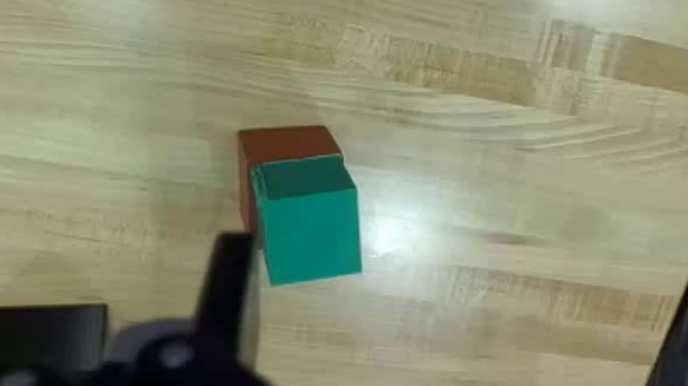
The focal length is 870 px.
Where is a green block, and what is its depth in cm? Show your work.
Location: (303, 188)
Edge pixels: (261, 226), (358, 211)
Apparent span = sqrt((358 - 261)^2 + (226 - 211)^2) = 98 px
Actual span ≈ 4.5 cm
Distance from the camera = focal length * actual span / apparent span = 870 * 4.5 / 98 = 39.9 cm
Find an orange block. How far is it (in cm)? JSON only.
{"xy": [303, 141], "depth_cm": 45.9}
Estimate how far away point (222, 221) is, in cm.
49.0
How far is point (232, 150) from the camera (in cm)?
47.7
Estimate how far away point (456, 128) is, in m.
0.50
